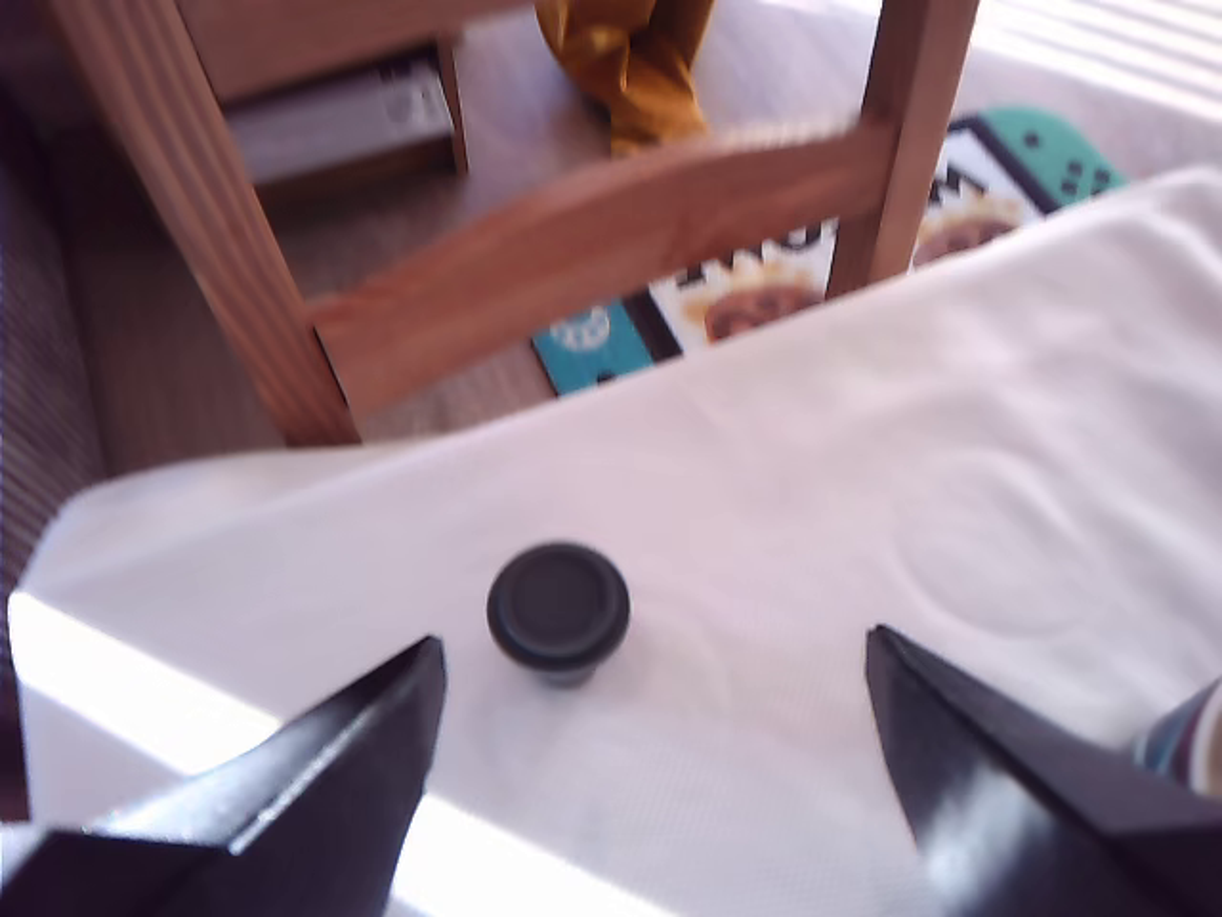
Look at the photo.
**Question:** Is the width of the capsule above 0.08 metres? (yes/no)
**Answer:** No

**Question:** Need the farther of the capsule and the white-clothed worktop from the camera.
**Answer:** That's the white-clothed worktop.

